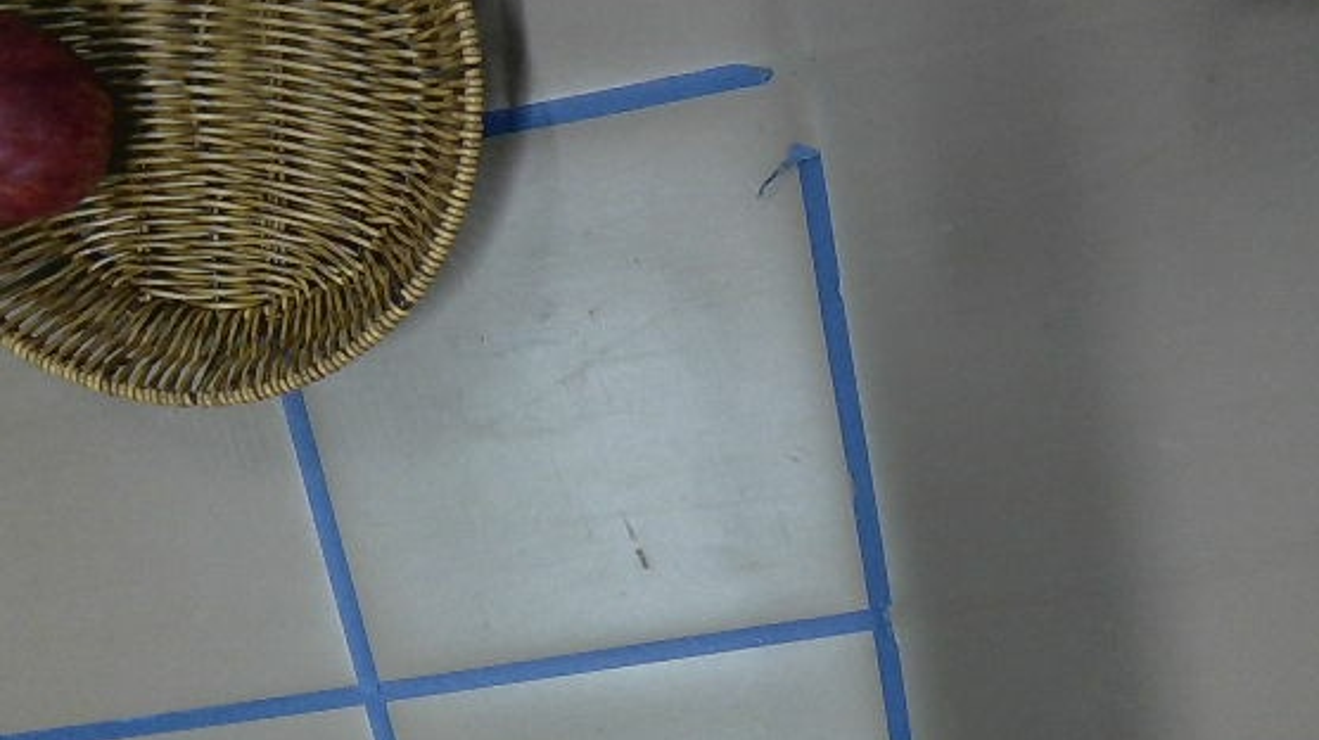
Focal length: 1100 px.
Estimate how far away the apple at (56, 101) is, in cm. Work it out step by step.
Actual size ≈ 6.4 cm
Endpoints: (56, 39), (56, 214)
Size in the image = 214 - 39 = 175 px
Depth = focal length × actual size / size in the image = 1100 × 6.4 / 175 = 40.2 cm
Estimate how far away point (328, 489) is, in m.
0.48
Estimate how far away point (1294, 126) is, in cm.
43.2
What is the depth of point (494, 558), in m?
0.48
